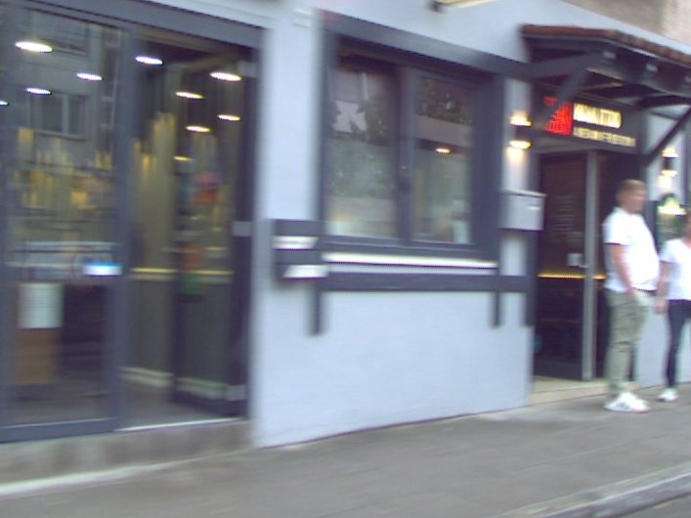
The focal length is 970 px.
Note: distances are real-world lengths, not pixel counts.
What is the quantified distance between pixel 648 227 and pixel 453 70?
2154 mm

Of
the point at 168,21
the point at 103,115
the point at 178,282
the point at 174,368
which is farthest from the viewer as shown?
the point at 103,115

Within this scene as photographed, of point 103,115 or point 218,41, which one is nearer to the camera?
point 218,41

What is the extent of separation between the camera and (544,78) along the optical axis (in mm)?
8299

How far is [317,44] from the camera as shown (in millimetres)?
6560

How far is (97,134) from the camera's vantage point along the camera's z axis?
341 inches

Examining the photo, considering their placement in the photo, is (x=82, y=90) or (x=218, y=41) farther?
(x=82, y=90)

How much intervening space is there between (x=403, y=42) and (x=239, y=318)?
2.31 meters

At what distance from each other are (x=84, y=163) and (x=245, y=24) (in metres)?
2.98

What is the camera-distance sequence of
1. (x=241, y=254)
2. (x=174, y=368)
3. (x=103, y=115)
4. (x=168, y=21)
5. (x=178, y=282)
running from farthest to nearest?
(x=103, y=115)
(x=178, y=282)
(x=174, y=368)
(x=241, y=254)
(x=168, y=21)

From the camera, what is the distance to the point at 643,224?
8.27 metres

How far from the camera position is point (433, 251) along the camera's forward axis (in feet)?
24.6

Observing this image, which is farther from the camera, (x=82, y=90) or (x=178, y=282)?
(x=82, y=90)

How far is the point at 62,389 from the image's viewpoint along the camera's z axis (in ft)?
23.4

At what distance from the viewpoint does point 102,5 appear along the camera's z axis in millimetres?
5437

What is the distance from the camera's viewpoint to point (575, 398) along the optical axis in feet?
27.8

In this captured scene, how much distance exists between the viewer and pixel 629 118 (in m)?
9.32

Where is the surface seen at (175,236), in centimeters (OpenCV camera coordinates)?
(-125, -16, 703)

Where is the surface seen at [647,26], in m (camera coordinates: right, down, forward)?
(2.89, -2.15, 9.48)

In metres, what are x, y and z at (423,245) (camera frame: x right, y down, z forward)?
(0.58, -0.10, 7.40)

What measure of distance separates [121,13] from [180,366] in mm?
2581

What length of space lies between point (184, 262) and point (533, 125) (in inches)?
123

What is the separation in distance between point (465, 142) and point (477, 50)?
758mm
